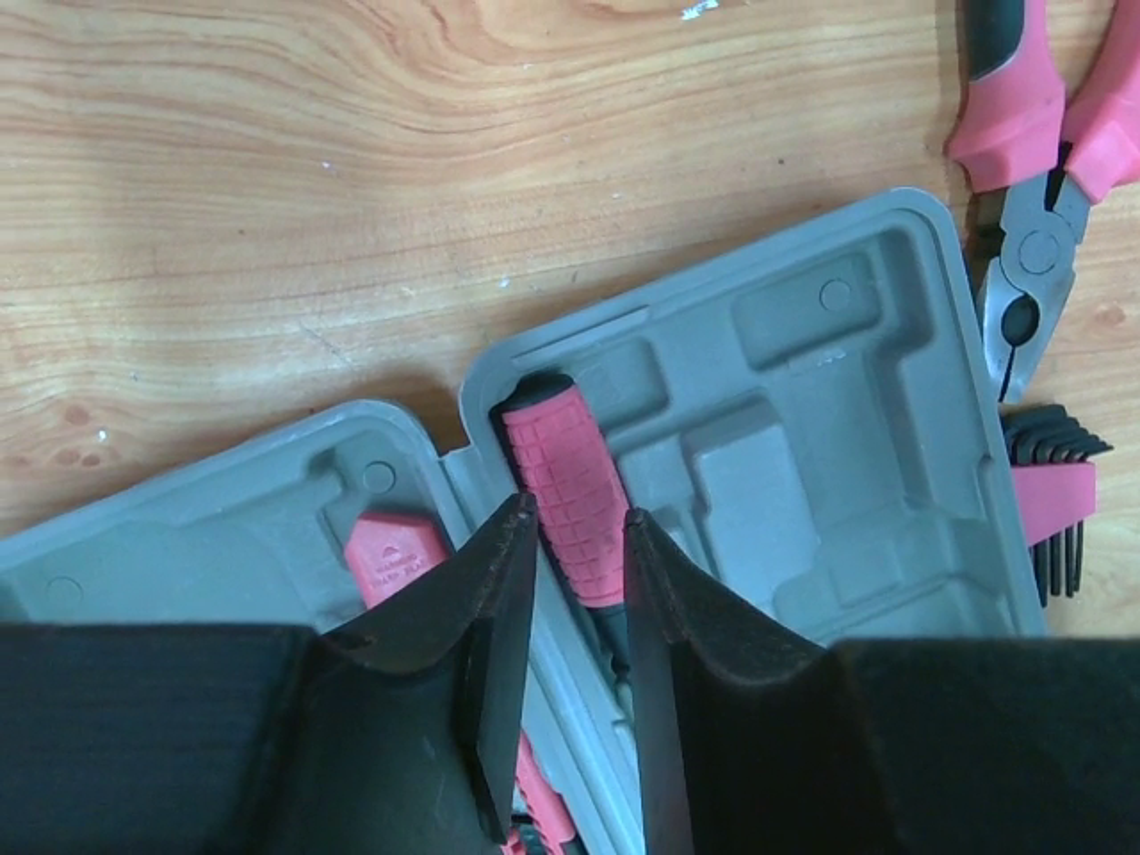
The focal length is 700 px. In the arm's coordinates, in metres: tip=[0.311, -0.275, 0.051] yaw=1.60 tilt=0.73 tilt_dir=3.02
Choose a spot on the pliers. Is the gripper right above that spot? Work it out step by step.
Pliers: pixel (1039, 161)
Going straight down, the gripper lands at: (571, 506)
Error right in the image ~ 0.111 m
Error up in the image ~ 0.083 m
Image right, in the arm's axes = (cos(yaw), sin(yaw)) = (cos(1.60), sin(1.60)) = (-0.029, 1.000)
Image up, in the arm's axes = (-sin(yaw), cos(yaw)) = (-1.000, -0.029)
Move = error right * image right + error up * image up = 0.111 * (-0.029, 1.000) + 0.083 * (-1.000, -0.029) = (-0.086, 0.109) m
New position = tip + move = (0.311, -0.275) + (-0.086, 0.109) = (0.225, -0.166) m
Distance to move = sqrt((-0.086)**2 + 0.109**2) = 0.139 m
Lined up (within 0.02 m)? 0.139 >= 0.02, so no
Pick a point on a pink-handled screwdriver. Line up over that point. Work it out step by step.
Pink-handled screwdriver: pixel (560, 453)
Going straight down, the gripper lands at: (571, 506)
Error right in the image ~ -0.003 m
Error up in the image ~ 0.012 m
Image right, in the arm's axes = (cos(yaw), sin(yaw)) = (cos(1.60), sin(1.60)) = (-0.029, 1.000)
Image up, in the arm's axes = (-sin(yaw), cos(yaw)) = (-1.000, -0.029)
Move = error right * image right + error up * image up = -0.003 * (-0.029, 1.000) + 0.012 * (-1.000, -0.029) = (-0.012, -0.003) m
New position = tip + move = (0.311, -0.275) + (-0.012, -0.003) = (0.299, -0.278) m
Distance to move = sqrt((-0.012)**2 + (-0.003)**2) = 0.012 m
Lined up before moving (within 0.02 m)? 0.012 < 0.02, so yes
